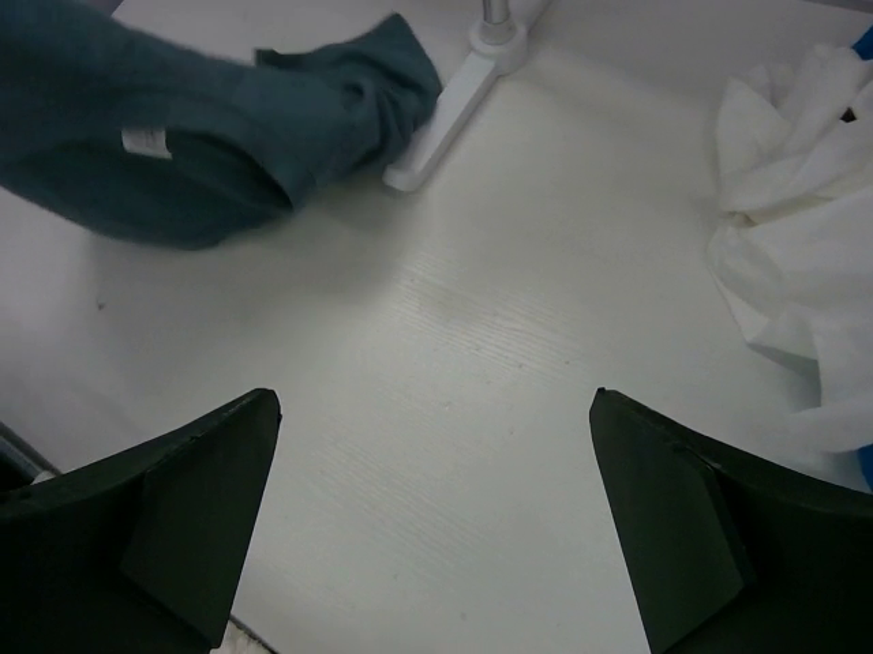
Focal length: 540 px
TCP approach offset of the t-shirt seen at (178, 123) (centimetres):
26.1
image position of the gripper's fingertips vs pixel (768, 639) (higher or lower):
higher
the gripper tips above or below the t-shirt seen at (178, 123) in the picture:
below
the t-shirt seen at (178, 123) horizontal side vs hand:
left
